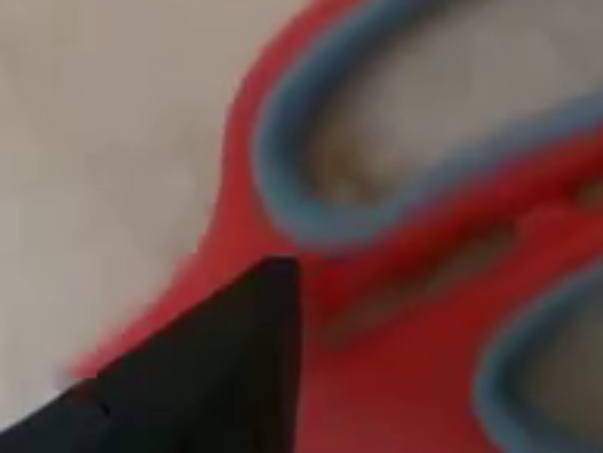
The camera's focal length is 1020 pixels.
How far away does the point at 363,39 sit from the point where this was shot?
~11.3 centimeters

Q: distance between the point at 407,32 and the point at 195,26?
~2.7 centimeters

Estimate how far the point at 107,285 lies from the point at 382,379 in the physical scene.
~4.0 centimeters

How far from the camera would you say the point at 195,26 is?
~12.5 centimeters

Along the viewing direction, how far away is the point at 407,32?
~11.5 centimeters

